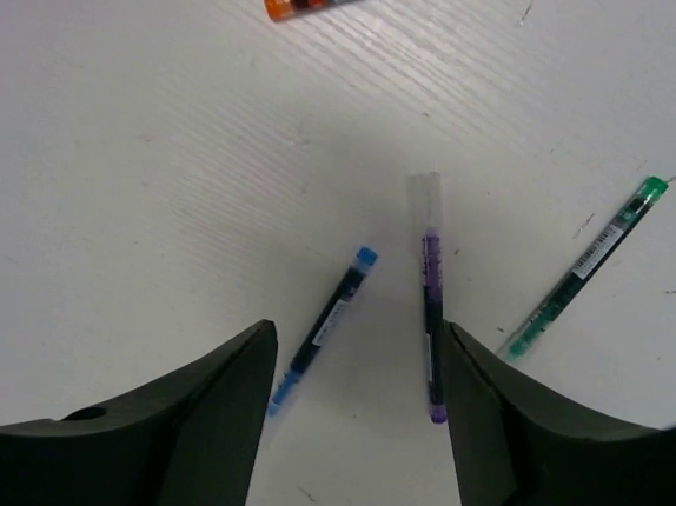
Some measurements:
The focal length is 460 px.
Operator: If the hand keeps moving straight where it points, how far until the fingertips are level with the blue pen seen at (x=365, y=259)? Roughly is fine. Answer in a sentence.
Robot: The blue pen seen at (x=365, y=259) lies ahead of the gripper tips, along the gripper axis, by 7 cm.
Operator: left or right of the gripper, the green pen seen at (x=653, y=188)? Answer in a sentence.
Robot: To reach the green pen seen at (x=653, y=188), the hand has to go right.
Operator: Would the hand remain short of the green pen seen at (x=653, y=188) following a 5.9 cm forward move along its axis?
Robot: yes
